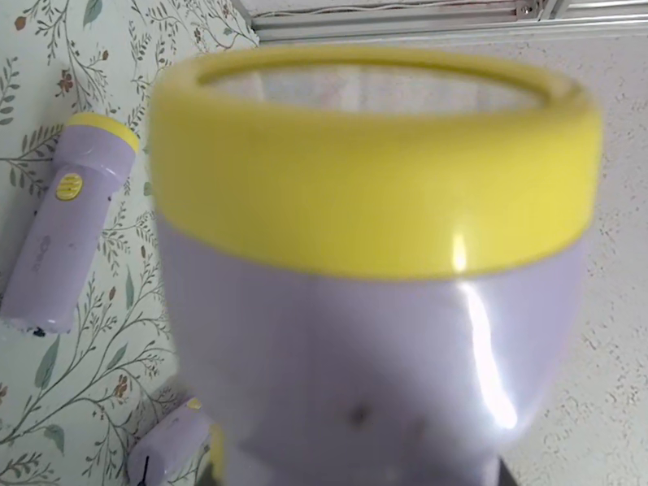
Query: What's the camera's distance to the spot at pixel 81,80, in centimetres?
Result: 35.6 centimetres
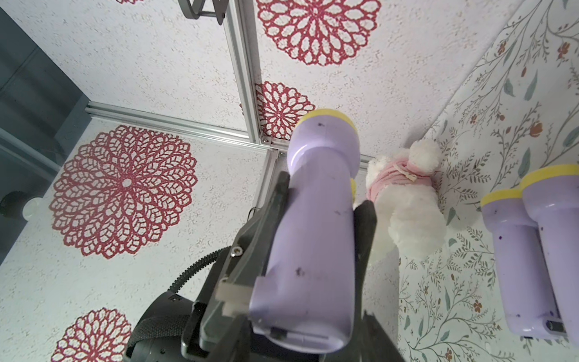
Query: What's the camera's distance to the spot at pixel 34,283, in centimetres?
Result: 65.4 centimetres
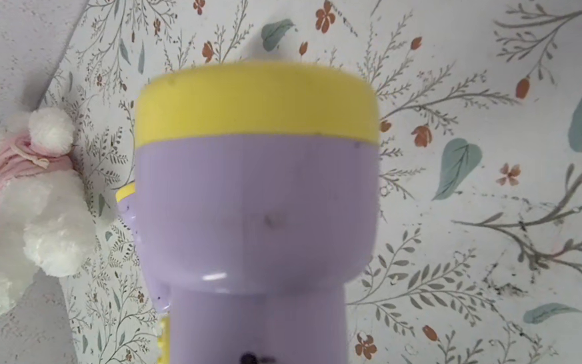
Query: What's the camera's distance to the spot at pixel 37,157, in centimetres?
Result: 56.2 centimetres
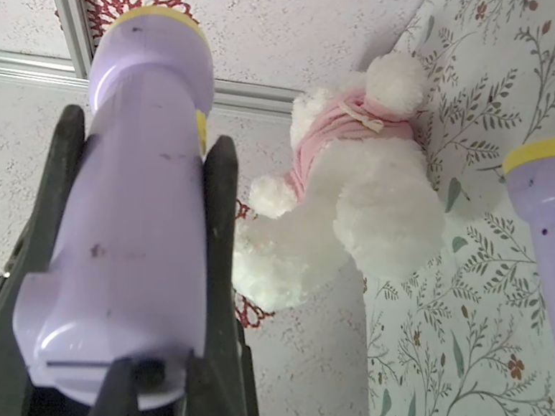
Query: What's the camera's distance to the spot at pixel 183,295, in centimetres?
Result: 10.0 centimetres
